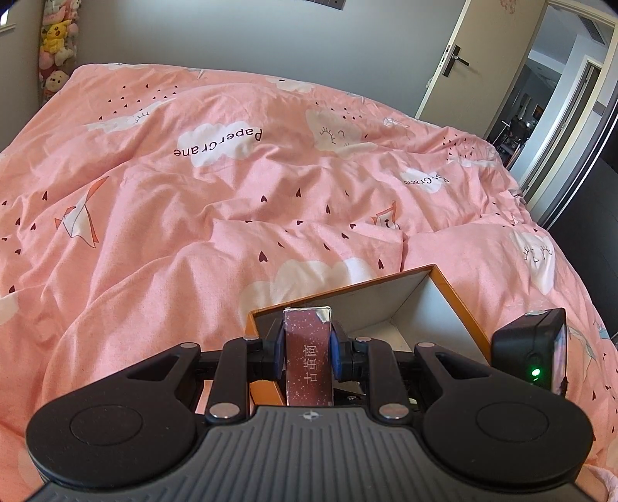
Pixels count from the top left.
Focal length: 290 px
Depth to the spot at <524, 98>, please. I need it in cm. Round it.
329
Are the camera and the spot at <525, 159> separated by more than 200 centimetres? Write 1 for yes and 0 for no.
1
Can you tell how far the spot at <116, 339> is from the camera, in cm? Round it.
22
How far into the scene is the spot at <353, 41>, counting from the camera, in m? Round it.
1.41
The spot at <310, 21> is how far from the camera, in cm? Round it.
129
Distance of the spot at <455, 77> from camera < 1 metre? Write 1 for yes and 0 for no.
0
